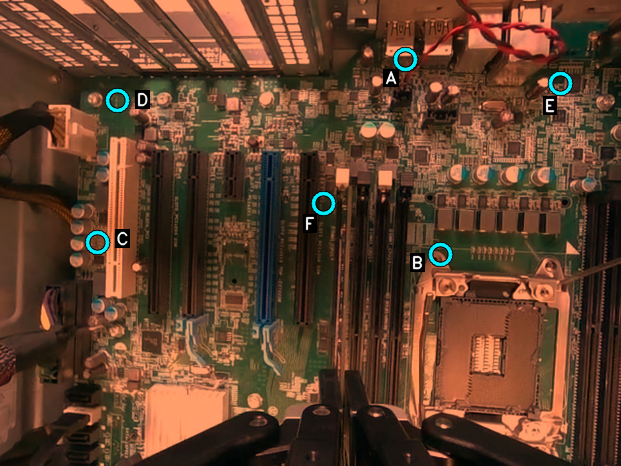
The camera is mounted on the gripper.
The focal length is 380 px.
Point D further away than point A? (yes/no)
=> yes
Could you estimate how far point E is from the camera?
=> 19.0 centimetres
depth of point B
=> 19.8 centimetres
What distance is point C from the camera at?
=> 21.8 centimetres
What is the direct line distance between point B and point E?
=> 10.5 centimetres
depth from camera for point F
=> 20.4 centimetres
